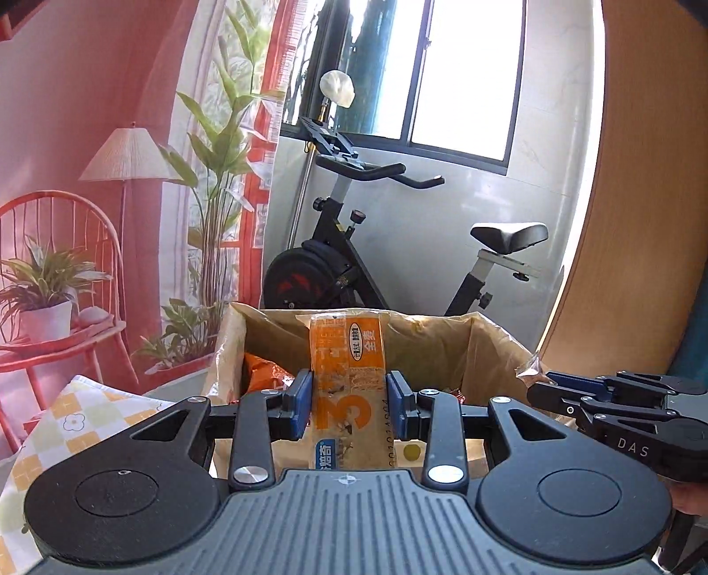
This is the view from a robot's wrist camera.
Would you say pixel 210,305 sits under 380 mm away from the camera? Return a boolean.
False
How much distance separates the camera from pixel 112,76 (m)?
0.431
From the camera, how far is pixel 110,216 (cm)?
57.5
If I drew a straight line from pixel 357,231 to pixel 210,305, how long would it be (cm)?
75.6
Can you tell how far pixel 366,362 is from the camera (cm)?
13.9
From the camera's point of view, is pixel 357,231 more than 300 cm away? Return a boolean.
False
